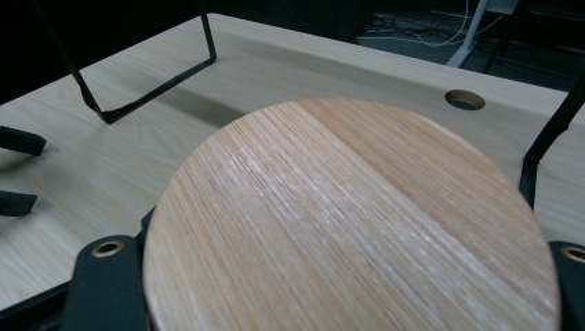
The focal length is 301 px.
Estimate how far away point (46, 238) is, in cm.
26.9
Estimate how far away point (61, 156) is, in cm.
34.5
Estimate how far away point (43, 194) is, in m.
0.305
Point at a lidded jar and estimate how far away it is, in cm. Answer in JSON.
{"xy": [352, 221], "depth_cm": 6.7}
